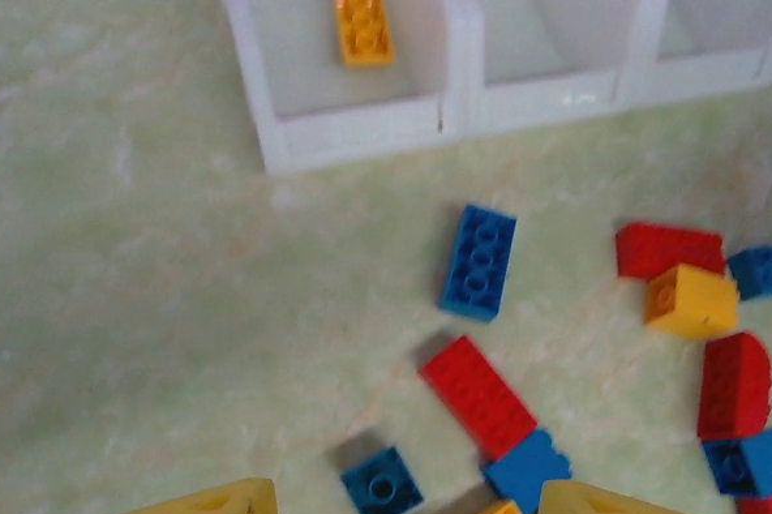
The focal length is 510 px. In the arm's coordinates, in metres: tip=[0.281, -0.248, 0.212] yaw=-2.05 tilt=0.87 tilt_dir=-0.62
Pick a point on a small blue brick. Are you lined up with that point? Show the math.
Small blue brick: pixel (382, 489)
Going straight down, the gripper lands at: (349, 487)
Gap right in the picture ≈ 0.017 m
Gap up in the picture ≈ 0.000 m
Picture right, in the arm's axes = (cos(yaw), sin(yaw)) = (cos(-2.05), sin(-2.05)) = (-0.461, -0.887)
Picture up, in the arm's axes = (-sin(yaw), cos(yaw)) = (0.887, -0.461)
Move = gap right · picture right + gap up · picture up = 0.017 · (-0.461, -0.887) + 0.000 · (0.887, -0.461) = (-0.008, -0.015) m
Target = tip + move = (0.281, -0.248) + (-0.008, -0.015) = (0.273, -0.263) m
Length of the move = √((-0.008)² + (-0.015)²) = 0.017 m
Lined up (within 0.02 m)? 0.017 < 0.02, so yes
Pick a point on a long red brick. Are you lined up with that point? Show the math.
Long red brick: pixel (479, 395)
Going straight down, the gripper lands at: (349, 487)
Gap right in the picture ≈ 0.067 m
Gap up in the picture ≈ 0.048 m
Picture right, in the arm's axes = (cos(yaw), sin(yaw)) = (cos(-2.05), sin(-2.05)) = (-0.461, -0.887)
Picture up, in the arm's axes = (-sin(yaw), cos(yaw)) = (0.887, -0.461)
Move = gap right · picture right + gap up · picture up = 0.067 · (-0.461, -0.887) + 0.048 · (0.887, -0.461) = (0.012, -0.082) m
Target = tip + move = (0.281, -0.248) + (0.012, -0.082) = (0.293, -0.330) m
Length of the move = √(0.012² + (-0.082)²) = 0.083 m
Lined up (within 0.02 m)? 0.083 ≥ 0.02, so no
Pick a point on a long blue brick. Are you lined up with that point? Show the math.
Long blue brick: pixel (479, 261)
Going straight down, the gripper lands at: (349, 487)
Gap right in the picture ≈ 0.070 m
Gap up in the picture ≈ 0.129 m
Picture right, in the arm's axes = (cos(yaw), sin(yaw)) = (cos(-2.05), sin(-2.05)) = (-0.461, -0.887)
Picture up, in the arm's axes = (-sin(yaw), cos(yaw)) = (0.887, -0.461)
Move = gap right · picture right + gap up · picture up = 0.070 · (-0.461, -0.887) + 0.129 · (0.887, -0.461) = (0.082, -0.122) m
Target = tip + move = (0.281, -0.248) + (0.082, -0.122) = (0.363, -0.370) m
Length of the move = √(0.082² + (-0.122)²) = 0.147 m
Lined up (within 0.02 m)? 0.147 ≥ 0.02, so no
